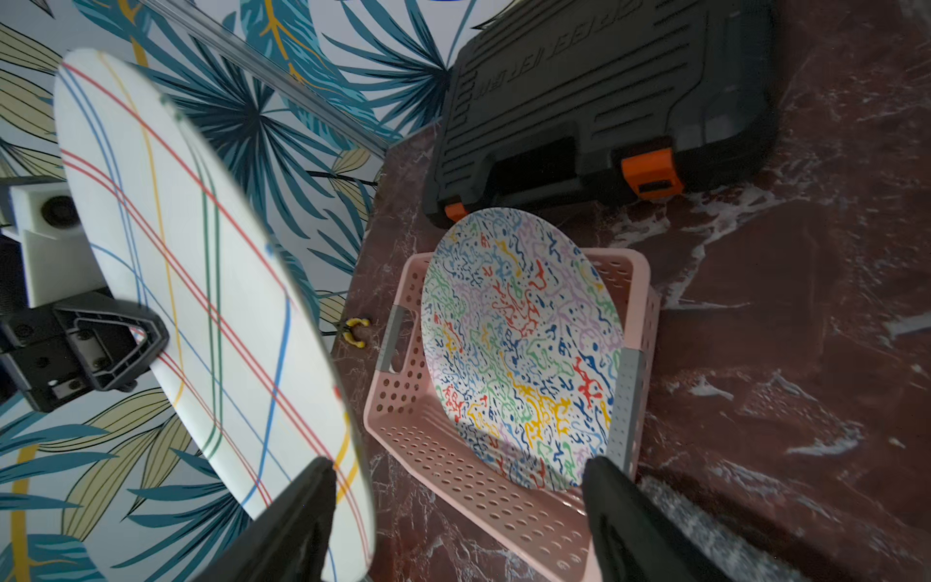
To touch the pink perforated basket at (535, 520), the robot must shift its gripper 0.064 metres right, 0.200 metres down and 0.102 metres forward.
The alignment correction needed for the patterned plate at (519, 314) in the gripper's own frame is 0.056 metres right and 0.072 metres down.
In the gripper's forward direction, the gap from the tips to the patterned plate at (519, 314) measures 0.203 metres.
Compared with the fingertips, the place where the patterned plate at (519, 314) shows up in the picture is higher.
